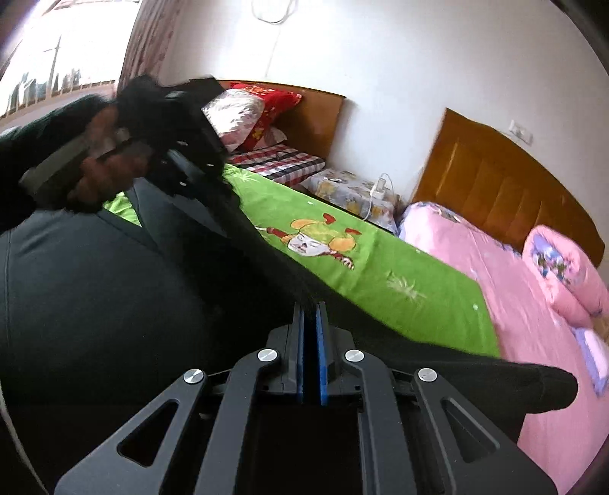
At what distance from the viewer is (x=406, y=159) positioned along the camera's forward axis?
4.408 ft

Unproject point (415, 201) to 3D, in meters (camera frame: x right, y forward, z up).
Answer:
(0.660, 1.287, 0.313)

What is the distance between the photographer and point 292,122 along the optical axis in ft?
4.878

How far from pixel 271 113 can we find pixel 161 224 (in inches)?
53.82

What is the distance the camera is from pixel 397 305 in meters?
0.282

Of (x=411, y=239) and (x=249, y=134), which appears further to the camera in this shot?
(x=249, y=134)

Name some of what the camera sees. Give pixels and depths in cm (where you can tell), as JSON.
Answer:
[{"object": "green blanket", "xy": [343, 267], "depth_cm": 31.8}, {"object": "nightstand", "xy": [354, 190], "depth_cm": 125.0}, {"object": "pink quilted bed", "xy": [513, 304]}, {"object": "pants", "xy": [95, 304]}, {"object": "rolled pink duvet", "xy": [563, 273]}]

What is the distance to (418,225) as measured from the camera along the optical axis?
0.928 m

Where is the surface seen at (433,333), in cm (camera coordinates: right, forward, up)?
(16.1, 25.3, -10.2)

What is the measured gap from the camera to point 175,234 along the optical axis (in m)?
0.218

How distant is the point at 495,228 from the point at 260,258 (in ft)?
5.028

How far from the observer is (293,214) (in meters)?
0.399

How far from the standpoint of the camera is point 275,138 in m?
1.448

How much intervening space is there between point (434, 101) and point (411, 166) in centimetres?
48.9

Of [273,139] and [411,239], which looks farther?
[273,139]

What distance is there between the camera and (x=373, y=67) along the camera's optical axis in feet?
3.685

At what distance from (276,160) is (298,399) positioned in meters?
1.347
